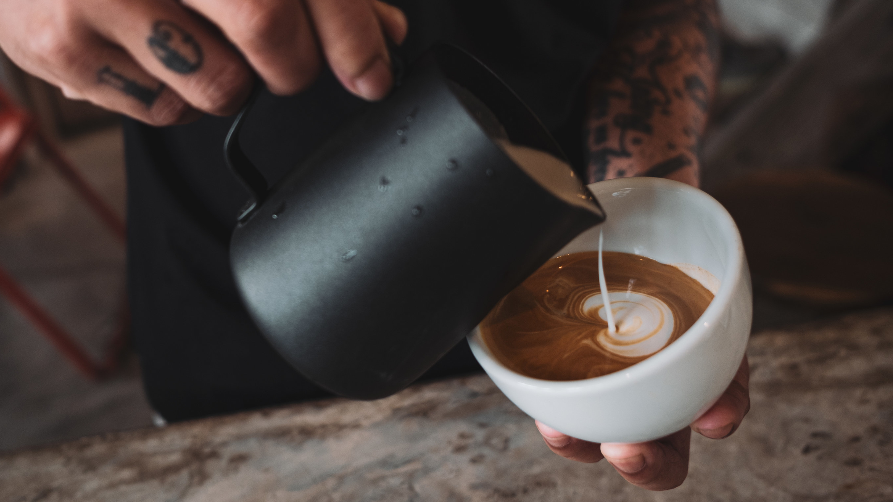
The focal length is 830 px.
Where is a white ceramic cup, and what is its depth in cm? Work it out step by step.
Position in the image: (672, 367)
Edges: (593, 440), (710, 196)
Apparent size = sqrt((710 - 593)^2 + (440 - 196)^2) = 271 px
Real size: about 8.1 cm
Distance from the camera = focal length * real size / apparent size = 830 * 8.1 / 271 = 24.8 cm
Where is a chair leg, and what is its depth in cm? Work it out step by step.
Position in the image: (113, 227)
Edges: (44, 134), (119, 364)
Apparent size = sqrt((119 - 44)^2 + (364 - 134)^2) = 242 px
Real size: about 28.0 cm
Distance from the camera = focal length * real size / apparent size = 830 * 28.0 / 242 = 96.0 cm
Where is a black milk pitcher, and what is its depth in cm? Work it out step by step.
Position in the image: (397, 228)
Edges: (270, 338), (534, 116)
Apparent size = sqrt((534 - 270)^2 + (338 - 116)^2) = 345 px
Real size: about 9.9 cm
Distance from the camera = focal length * real size / apparent size = 830 * 9.9 / 345 = 23.8 cm
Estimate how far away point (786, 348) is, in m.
0.359
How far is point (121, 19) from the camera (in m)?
0.208
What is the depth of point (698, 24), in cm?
42.6
